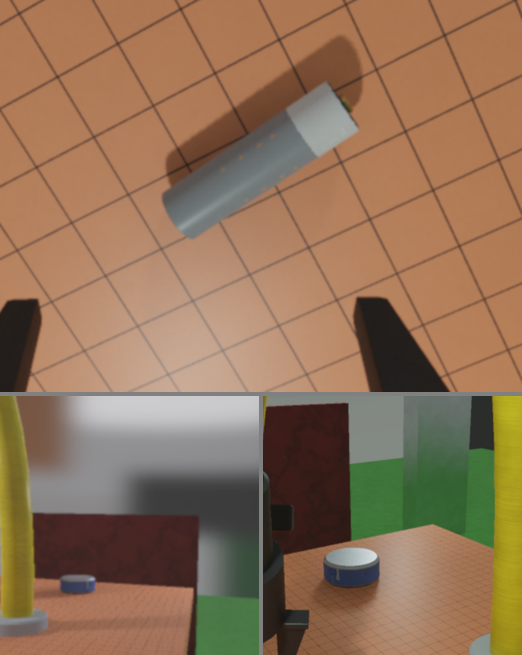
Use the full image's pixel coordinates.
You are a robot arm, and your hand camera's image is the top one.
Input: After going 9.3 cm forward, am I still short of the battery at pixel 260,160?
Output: No.
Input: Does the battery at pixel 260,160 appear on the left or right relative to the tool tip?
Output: Right.
